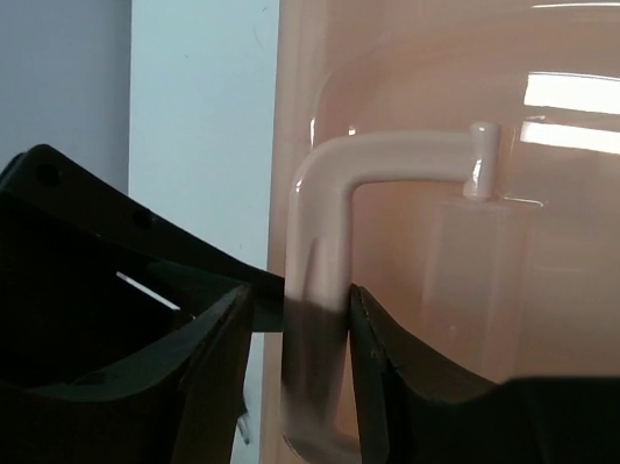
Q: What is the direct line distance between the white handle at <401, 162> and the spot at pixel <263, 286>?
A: From the white handle at <401, 162> to the spot at pixel <263, 286> it is 61 millimeters.
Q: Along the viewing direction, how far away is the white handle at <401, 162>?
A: The white handle at <401, 162> is at a depth of 132 millimeters.
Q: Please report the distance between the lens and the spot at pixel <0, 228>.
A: In camera coordinates, the spot at pixel <0, 228> has a depth of 145 millimeters.
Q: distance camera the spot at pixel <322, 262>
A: The estimated depth of the spot at pixel <322, 262> from the camera is 135 millimeters.
